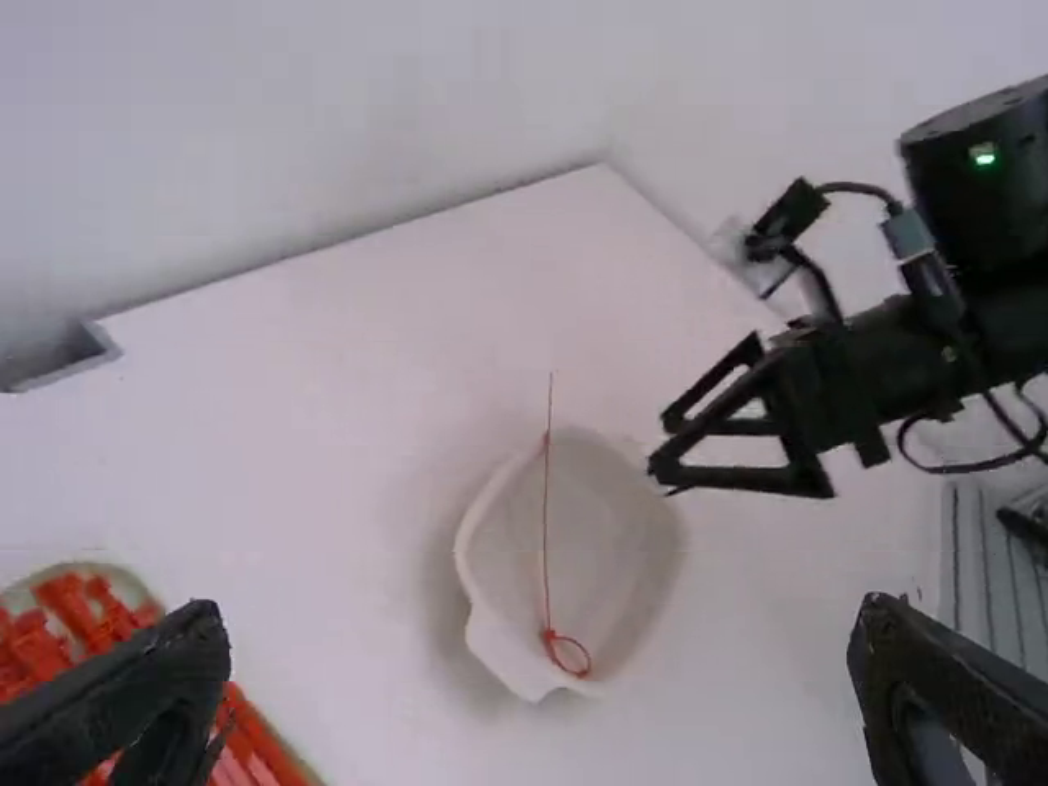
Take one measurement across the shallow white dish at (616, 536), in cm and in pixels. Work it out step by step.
Physical span ≈ 15.6 cm
Edges: (488, 485), (644, 641)
Apparent span = √((644 − 488)² + (641 − 485)²) = 221 px
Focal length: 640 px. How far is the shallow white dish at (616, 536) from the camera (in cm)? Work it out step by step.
Distance = focal length × physical span / apparent span = 640 × 15.6 / 221 = 45.2 cm
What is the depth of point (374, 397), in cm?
46.6
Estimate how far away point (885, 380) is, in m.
0.28
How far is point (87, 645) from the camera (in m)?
0.28
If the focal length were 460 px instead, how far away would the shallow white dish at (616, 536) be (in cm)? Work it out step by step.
Distance = focal length × physical span / apparent span = 460 × 15.6 / 221 = 32.5 cm
